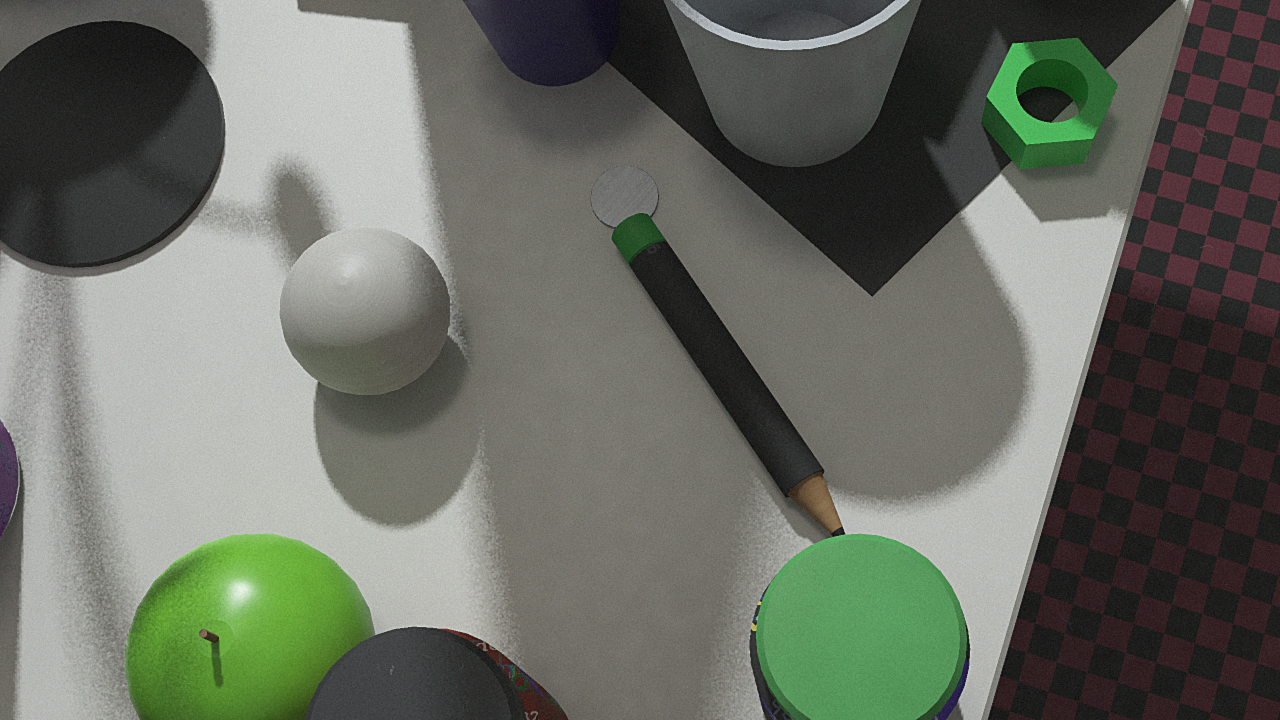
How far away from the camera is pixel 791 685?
0.444 metres

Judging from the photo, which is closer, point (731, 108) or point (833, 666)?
point (833, 666)

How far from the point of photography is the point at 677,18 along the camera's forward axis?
1.662ft

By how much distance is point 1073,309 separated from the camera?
56.8cm

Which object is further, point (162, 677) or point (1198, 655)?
point (1198, 655)

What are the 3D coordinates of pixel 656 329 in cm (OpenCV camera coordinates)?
(0.6, -1.1, 58.1)

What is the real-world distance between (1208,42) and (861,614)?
3.155 ft

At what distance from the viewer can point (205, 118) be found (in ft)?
2.034

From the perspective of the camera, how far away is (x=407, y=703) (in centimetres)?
44.4

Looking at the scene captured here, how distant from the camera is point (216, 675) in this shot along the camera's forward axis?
48.7cm

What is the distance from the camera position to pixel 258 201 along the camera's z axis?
0.612 m

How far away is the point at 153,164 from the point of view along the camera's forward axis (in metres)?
0.616

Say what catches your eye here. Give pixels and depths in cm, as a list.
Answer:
- nut [1061,74]: 58.3 cm
- jar [859,635]: 44.6 cm

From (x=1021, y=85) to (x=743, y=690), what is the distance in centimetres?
23.1

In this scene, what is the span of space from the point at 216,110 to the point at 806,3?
0.221 meters

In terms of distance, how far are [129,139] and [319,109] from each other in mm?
71

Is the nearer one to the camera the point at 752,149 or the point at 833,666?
the point at 833,666

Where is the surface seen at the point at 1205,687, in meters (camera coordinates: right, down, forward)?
(0.382, 0.221, 1.129)
